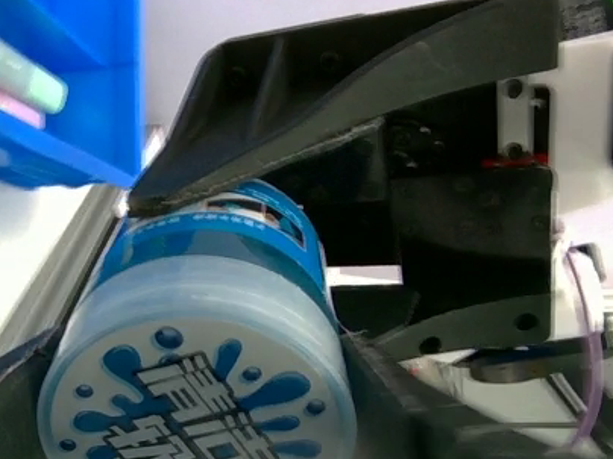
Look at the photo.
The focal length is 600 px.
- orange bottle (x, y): Not in frame.
